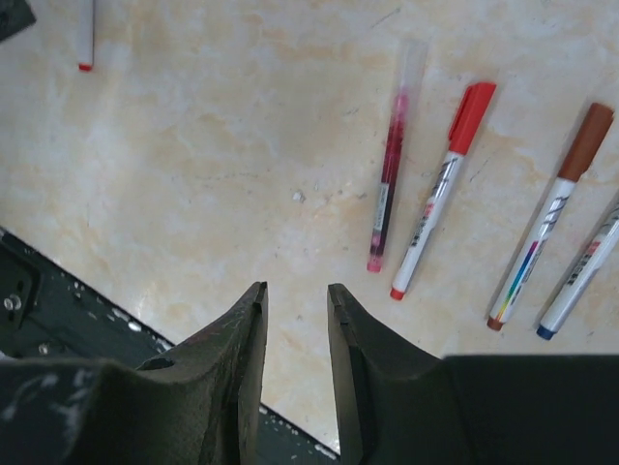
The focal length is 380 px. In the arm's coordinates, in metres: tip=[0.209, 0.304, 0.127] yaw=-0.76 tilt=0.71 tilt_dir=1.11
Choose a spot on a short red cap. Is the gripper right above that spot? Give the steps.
Short red cap: pixel (478, 96)
Going straight down, the gripper lands at: (343, 233)
Offset right in the image ≈ 0.076 m
Offset up in the image ≈ 0.084 m
Image right, in the arm's axes = (cos(yaw), sin(yaw)) = (cos(-0.76), sin(-0.76)) = (0.725, -0.689)
Image up, in the arm's axes = (-sin(yaw), cos(yaw)) = (0.689, 0.725)
Move = offset right × image right + offset up × image up = 0.076 × (0.725, -0.689) + 0.084 × (0.689, 0.725) = (0.113, 0.009) m
Goal = tip + move = (0.209, 0.304) + (0.113, 0.009) = (0.322, 0.313) m
Length of the move = √(0.113² + 0.009²) = 0.113 m
Lined up (within 0.02 m)? 0.113 ≥ 0.02, so no
